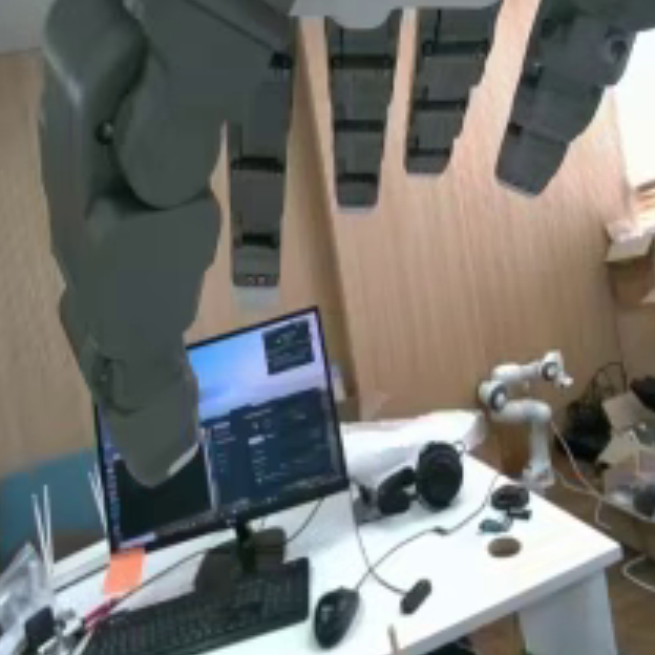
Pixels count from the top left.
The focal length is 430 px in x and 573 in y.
The distance from the camera to the spot at (593, 385) is 9.6 feet.
A string stretched from the spot at (281, 521) to the spot at (518, 294) would measure 7.5 feet.
Along the camera's viewing axis, the spot at (222, 558) is 3.3 feet out.
Depth-wise, of the spot at (281, 521) and the spot at (580, 404), the nearer is the spot at (281, 521).
From the lens, the spot at (518, 294) is about 9.3 feet away.
Comparing how far the spot at (313, 39) and the spot at (325, 376) are from the camera, the farther is the spot at (313, 39).
